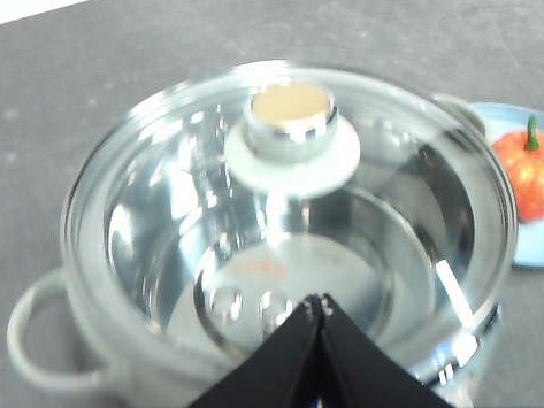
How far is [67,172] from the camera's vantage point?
0.52 m

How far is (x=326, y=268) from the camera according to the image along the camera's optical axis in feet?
1.09

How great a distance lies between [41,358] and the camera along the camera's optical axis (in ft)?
1.27

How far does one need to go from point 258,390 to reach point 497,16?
2.389 feet

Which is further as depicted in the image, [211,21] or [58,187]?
[211,21]

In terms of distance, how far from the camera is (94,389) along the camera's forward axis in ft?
0.79

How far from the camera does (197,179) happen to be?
36.6 centimetres

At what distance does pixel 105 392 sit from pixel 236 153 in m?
0.13

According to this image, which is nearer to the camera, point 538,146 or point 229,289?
point 229,289

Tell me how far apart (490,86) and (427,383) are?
18.14 inches

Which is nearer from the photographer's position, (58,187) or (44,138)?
(58,187)

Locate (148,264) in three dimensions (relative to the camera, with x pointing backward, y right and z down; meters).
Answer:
(-0.324, -0.074, 0.037)

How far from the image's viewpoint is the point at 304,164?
255 millimetres

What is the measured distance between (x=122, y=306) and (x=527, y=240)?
12.93 inches

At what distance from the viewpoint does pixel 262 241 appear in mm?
351

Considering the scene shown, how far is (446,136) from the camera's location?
0.32 m

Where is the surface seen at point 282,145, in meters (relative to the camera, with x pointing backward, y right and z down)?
(-0.243, 0.005, -0.027)
